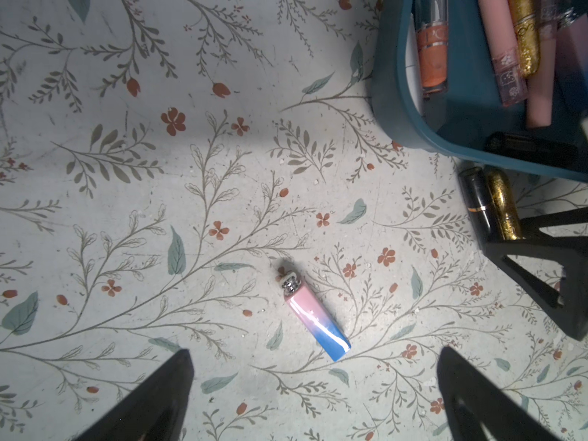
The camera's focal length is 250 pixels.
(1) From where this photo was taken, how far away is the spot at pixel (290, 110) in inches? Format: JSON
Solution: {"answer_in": 7}
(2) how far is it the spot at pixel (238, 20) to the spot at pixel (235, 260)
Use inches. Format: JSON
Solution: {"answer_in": 6}
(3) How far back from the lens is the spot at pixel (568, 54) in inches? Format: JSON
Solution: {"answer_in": 7}
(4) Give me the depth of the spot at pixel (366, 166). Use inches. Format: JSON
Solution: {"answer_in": 8}
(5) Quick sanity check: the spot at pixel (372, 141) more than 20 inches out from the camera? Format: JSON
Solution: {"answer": false}
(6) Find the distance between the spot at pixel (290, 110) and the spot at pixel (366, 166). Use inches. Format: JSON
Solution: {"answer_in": 3}
